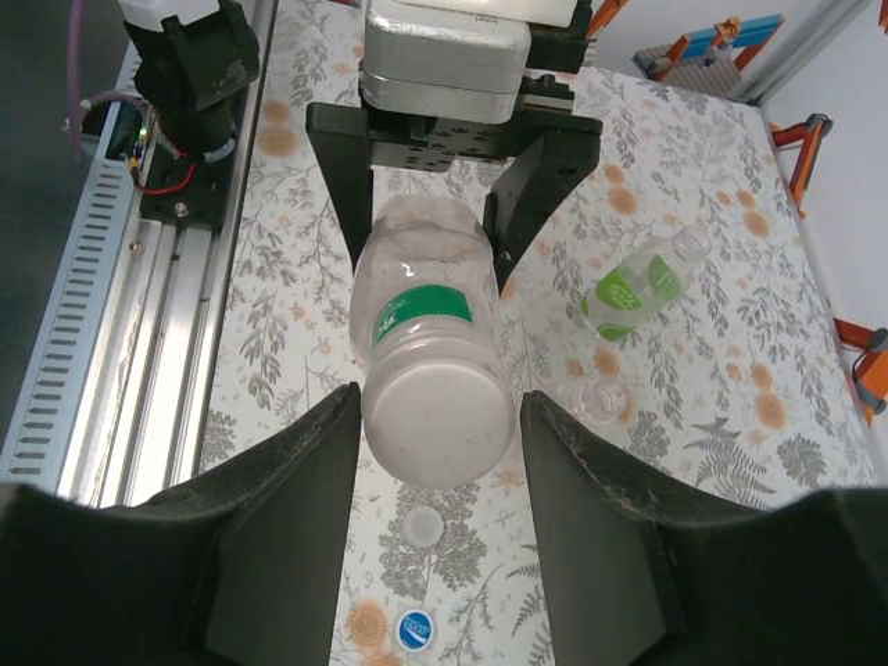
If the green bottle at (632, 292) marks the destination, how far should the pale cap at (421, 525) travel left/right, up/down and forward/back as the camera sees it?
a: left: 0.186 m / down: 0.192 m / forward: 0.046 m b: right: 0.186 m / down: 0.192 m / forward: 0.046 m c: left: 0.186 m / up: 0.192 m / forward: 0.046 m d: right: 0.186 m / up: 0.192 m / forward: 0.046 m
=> d
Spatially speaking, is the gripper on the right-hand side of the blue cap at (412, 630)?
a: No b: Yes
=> b
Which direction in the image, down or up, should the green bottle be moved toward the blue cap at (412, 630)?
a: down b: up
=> a
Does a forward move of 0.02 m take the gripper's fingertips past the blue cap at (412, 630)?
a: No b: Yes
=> b
